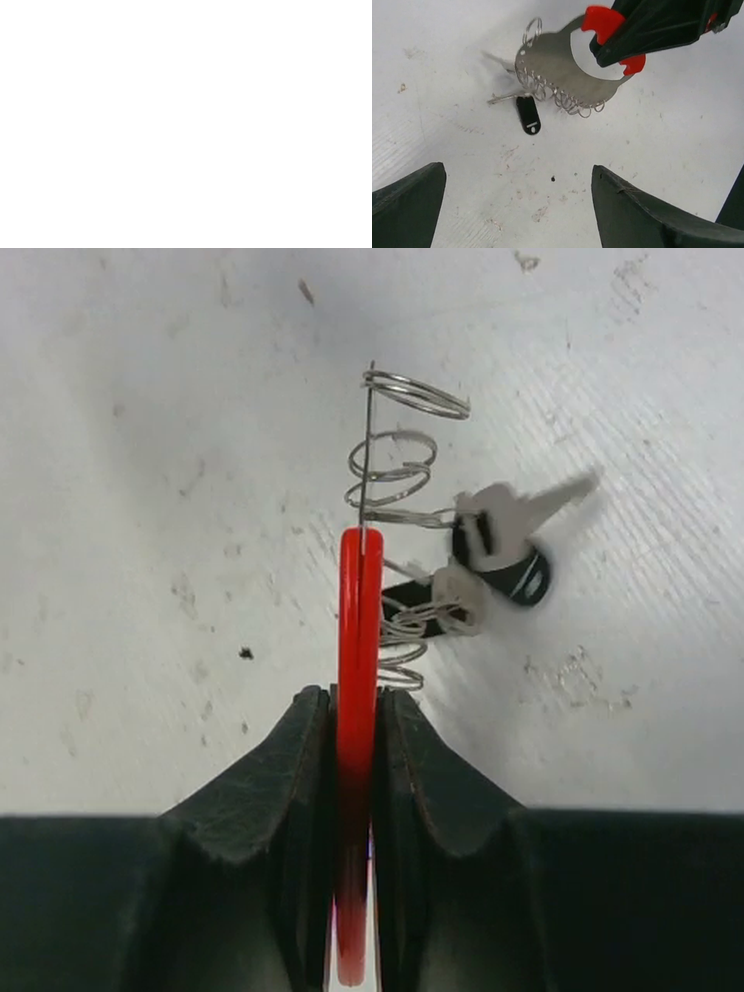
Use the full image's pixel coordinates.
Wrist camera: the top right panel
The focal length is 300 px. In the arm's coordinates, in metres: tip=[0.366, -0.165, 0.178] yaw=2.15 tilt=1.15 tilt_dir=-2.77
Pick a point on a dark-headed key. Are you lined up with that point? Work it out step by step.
Dark-headed key: pixel (528, 114)
Spot straight below the gripper: (455, 185)
Gap right in the image ≈ 0.076 m
Gap up in the image ≈ 0.081 m
Image right, in the arm's axes = (cos(yaw), sin(yaw)) = (cos(2.15), sin(2.15)) = (-0.547, 0.837)
Image up, in the arm's axes = (-sin(yaw), cos(yaw)) = (-0.837, -0.547)
Move = gap right * image right + gap up * image up = 0.076 * (-0.547, 0.837) + 0.081 * (-0.837, -0.547) = (-0.109, 0.019) m
Goal = tip + move = (0.366, -0.165) + (-0.109, 0.019) = (0.257, -0.146) m
Distance to move = sqrt((-0.109)^2 + 0.019^2) = 0.111 m
Lined up (within 0.02 m)? 0.111 >= 0.02, so no
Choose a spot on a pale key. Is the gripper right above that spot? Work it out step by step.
Pale key: pixel (502, 97)
Spot straight below the gripper: (455, 185)
Gap right in the image ≈ 0.046 m
Gap up in the image ≈ 0.098 m
Image right, in the arm's axes = (cos(yaw), sin(yaw)) = (cos(2.15), sin(2.15)) = (-0.547, 0.837)
Image up, in the arm's axes = (-sin(yaw), cos(yaw)) = (-0.837, -0.547)
Move = gap right * image right + gap up * image up = 0.046 * (-0.547, 0.837) + 0.098 * (-0.837, -0.547) = (-0.107, -0.015) m
Goal = tip + move = (0.366, -0.165) + (-0.107, -0.015) = (0.259, -0.180) m
Distance to move = sqrt((-0.107)^2 + (-0.015)^2) = 0.108 m
Lined up (within 0.02 m)? 0.108 >= 0.02, so no
